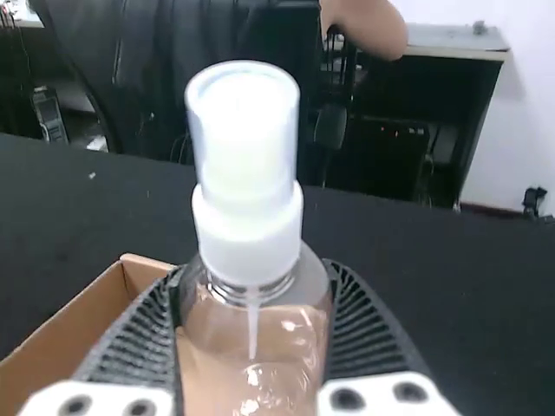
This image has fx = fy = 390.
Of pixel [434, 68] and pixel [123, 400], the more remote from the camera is pixel [434, 68].
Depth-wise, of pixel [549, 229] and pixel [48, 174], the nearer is pixel [549, 229].
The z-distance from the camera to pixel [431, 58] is 1412 mm.
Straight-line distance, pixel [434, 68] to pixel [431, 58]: 39 mm.
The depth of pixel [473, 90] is 1479 mm.
